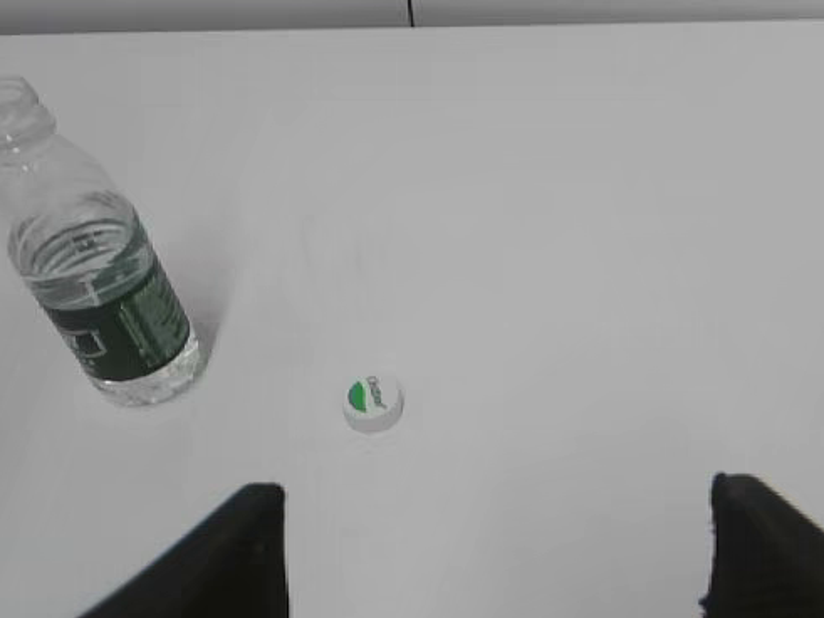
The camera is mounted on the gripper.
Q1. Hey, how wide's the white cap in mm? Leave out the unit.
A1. 30

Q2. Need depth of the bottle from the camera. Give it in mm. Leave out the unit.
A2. 370

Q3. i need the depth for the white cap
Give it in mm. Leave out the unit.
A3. 423

